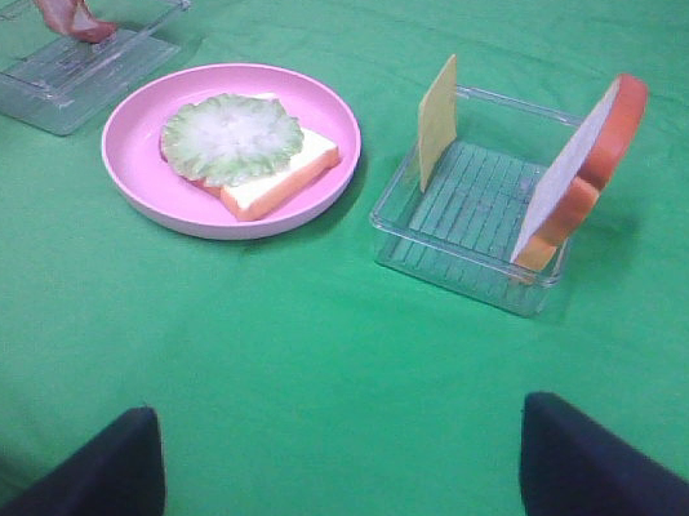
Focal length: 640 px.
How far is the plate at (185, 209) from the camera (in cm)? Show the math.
Actual size ≈ 20.0 cm
Edge pixels: (102, 151), (359, 151)
Apparent size = 359 - 102 = 257 px
Depth = focal length · actual size / apparent size = 640 · 20.0 / 257 = 49.8 cm
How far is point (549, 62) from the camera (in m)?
0.67
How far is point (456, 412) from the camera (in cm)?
40.0
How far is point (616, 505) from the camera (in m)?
0.09
